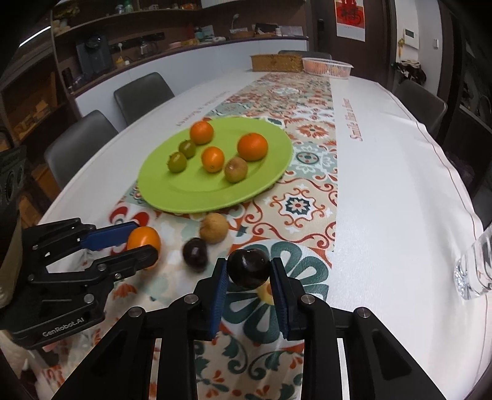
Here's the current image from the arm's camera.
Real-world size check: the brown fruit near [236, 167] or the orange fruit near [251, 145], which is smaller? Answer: brown fruit
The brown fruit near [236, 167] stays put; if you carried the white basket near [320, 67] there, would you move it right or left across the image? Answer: left
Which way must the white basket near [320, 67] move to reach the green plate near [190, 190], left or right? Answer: left
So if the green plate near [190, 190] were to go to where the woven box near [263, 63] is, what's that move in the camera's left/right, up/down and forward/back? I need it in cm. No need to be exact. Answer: 15 to the right, 73 up and 53 forward
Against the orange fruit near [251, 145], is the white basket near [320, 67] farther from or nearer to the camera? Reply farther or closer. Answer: farther
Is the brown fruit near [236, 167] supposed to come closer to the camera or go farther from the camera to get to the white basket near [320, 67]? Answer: farther
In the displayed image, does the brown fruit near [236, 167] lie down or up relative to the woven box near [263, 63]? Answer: down
